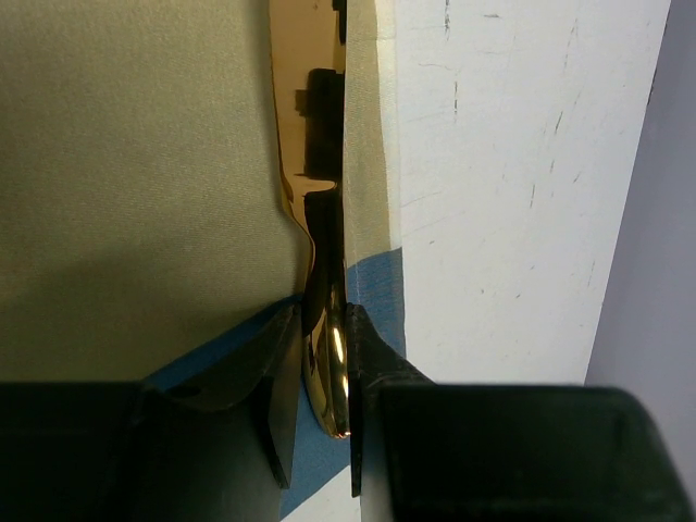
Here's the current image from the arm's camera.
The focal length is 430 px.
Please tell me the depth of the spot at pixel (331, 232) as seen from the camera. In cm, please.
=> 14.0 centimetres
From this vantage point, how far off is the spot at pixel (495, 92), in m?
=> 0.194 metres
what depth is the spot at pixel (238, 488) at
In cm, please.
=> 6.7 centimetres
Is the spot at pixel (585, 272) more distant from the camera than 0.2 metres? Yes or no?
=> Yes
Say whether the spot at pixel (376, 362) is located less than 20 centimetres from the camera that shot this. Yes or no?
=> Yes
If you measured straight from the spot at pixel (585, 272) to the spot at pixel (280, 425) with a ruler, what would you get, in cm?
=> 35.5 centimetres
